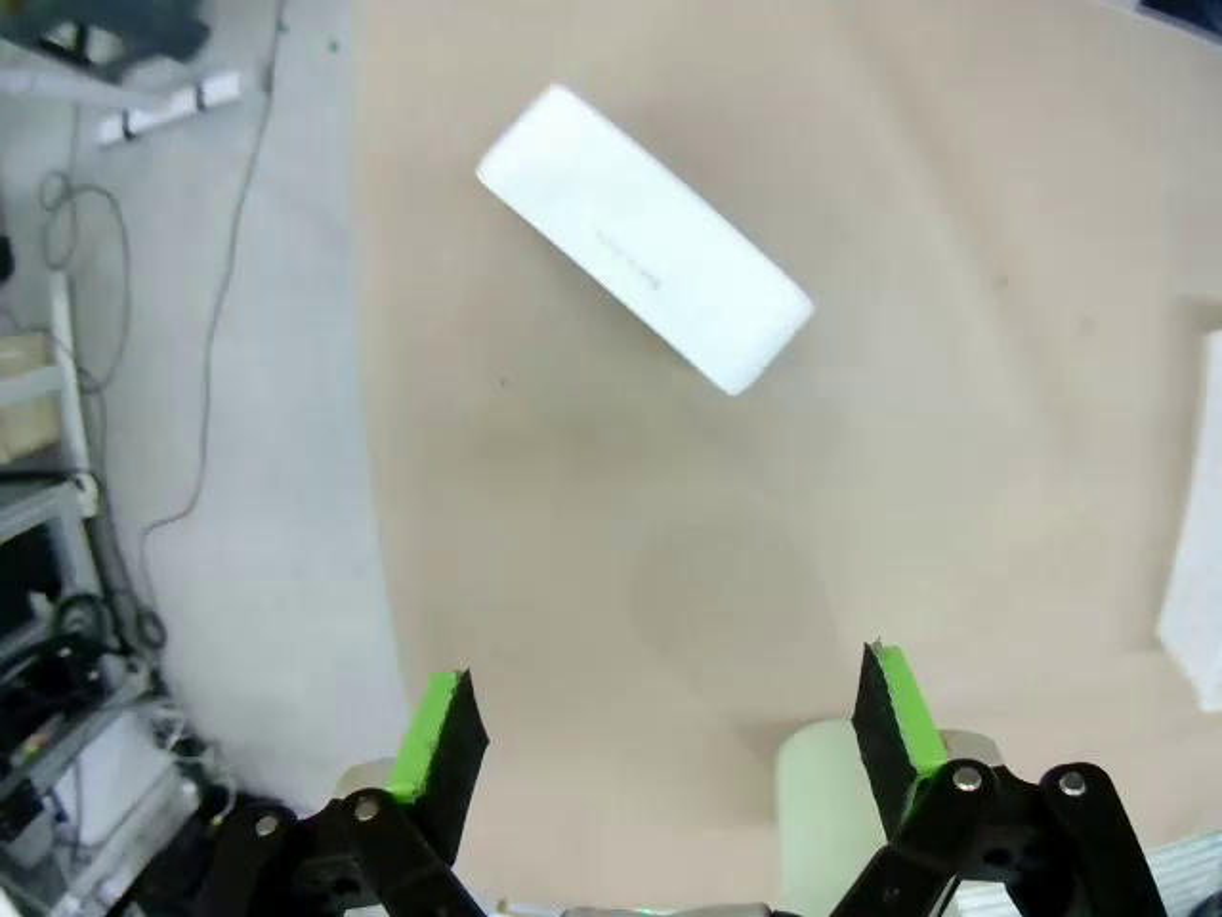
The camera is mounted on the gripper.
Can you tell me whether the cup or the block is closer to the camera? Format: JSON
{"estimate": "block"}
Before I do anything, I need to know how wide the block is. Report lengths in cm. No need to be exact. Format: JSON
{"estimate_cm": 5}
